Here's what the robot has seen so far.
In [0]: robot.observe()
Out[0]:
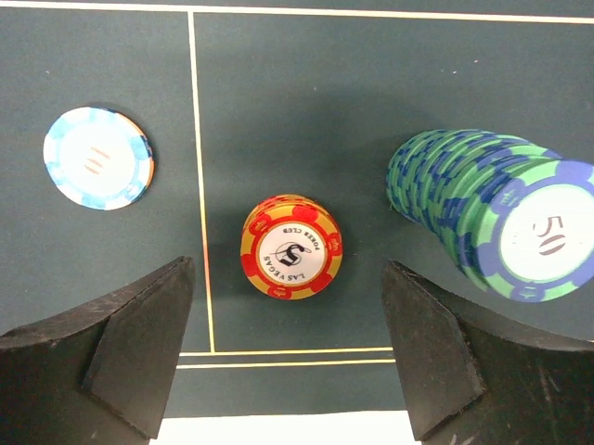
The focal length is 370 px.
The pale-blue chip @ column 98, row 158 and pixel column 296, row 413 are 158 millimetres apart.
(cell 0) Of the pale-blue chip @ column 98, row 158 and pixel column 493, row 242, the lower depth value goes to pixel column 493, row 242.
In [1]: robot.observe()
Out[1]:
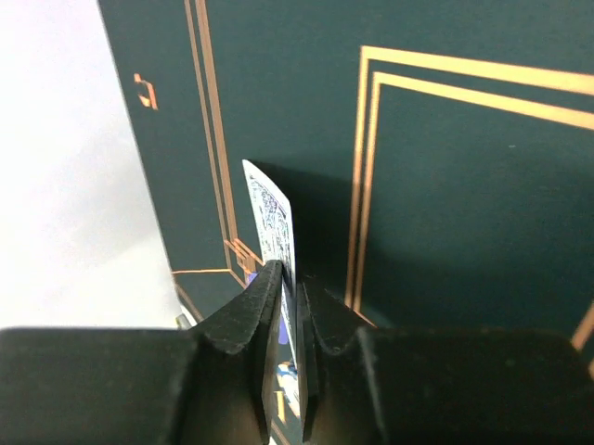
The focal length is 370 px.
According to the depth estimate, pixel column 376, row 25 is 93 millimetres from the camera.
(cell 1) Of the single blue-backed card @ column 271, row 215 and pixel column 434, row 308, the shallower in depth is pixel column 434, row 308.
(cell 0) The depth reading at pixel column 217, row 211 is 157 millimetres.
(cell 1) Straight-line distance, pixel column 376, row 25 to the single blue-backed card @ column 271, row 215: 88 millimetres.
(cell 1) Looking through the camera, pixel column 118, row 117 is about 417 millimetres away.
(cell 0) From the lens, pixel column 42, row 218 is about 153 millimetres away.
